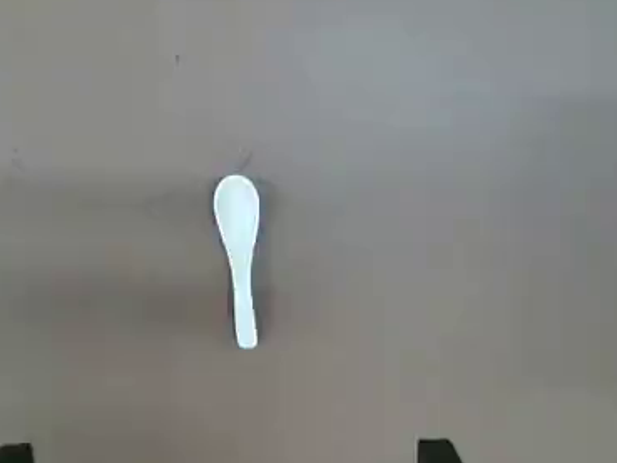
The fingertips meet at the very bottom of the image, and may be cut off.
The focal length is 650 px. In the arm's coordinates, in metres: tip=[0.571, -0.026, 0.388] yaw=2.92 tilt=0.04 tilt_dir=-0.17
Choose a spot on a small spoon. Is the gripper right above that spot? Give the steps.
Small spoon: at (234, 194)
Spot straight below the gripper: (276, 230)
Error right in the picture ≈ -0.033 m
Error up in the picture ≈ 0.031 m
Picture right, in the arm's axes = (cos(yaw), sin(yaw)) = (cos(2.92), sin(2.92)) = (-0.976, 0.220)
Picture up, in the arm's axes = (-sin(yaw), cos(yaw)) = (-0.220, -0.976)
Move = error right * picture right + error up * picture up = -0.033 * (-0.976, 0.220) + 0.031 * (-0.220, -0.976) = (0.025, -0.038) m
Goal = tip + move = (0.571, -0.026) + (0.025, -0.038) = (0.596, -0.064) m
Length of the move = sqrt(0.025^2 + (-0.038)^2) = 0.045 m
Lined up (within 0.02 m)? 0.045 >= 0.02, so no
